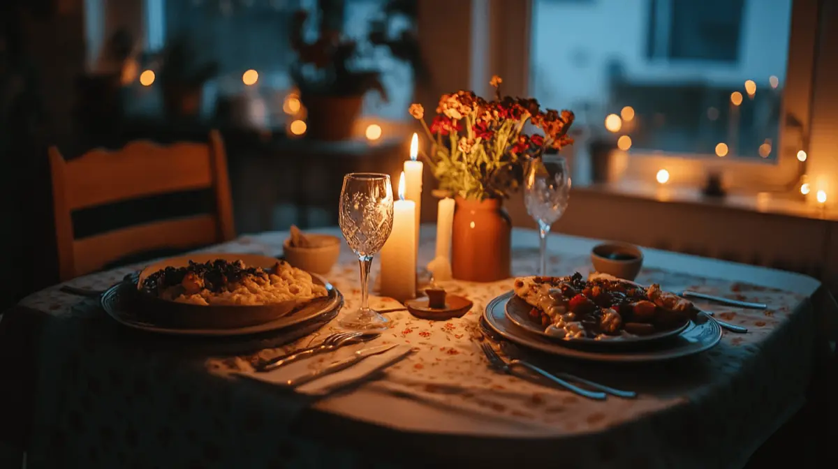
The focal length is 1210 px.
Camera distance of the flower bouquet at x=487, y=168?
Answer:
1.66 m.
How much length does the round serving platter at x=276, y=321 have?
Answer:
0.28 m.
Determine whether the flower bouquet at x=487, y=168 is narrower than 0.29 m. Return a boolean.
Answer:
True
